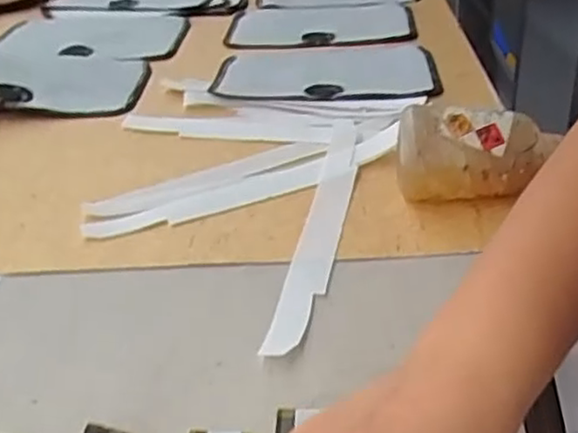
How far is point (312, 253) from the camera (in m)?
0.48
